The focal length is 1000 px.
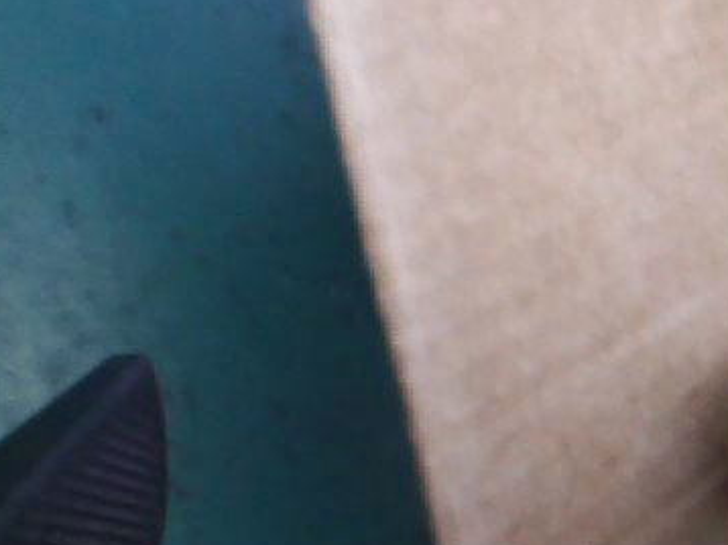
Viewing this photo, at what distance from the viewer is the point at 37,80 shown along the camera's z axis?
0.656 ft

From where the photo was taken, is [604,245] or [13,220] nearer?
[604,245]

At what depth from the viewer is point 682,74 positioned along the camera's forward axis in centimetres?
11.8

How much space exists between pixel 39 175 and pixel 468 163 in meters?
0.136

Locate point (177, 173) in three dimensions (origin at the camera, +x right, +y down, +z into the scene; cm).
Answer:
(-3.7, -2.0, 20.3)

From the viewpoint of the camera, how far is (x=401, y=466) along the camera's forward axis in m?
0.215

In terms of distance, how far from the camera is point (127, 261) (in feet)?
0.684

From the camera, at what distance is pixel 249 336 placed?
210 mm

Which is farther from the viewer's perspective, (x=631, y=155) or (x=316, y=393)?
(x=316, y=393)

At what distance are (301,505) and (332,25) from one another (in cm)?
15.5

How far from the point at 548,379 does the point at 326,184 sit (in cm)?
10.8

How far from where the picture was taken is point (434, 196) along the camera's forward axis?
88 millimetres

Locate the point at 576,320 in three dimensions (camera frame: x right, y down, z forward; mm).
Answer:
(22, 5, 103)

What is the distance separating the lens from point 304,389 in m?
0.212

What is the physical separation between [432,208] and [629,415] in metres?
0.038

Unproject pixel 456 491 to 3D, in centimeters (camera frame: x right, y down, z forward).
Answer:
(0.8, 1.9, 9.2)

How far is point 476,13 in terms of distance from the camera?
0.301ft

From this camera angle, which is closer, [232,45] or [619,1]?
[619,1]

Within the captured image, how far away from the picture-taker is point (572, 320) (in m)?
0.102

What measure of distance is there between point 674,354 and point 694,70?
35 millimetres
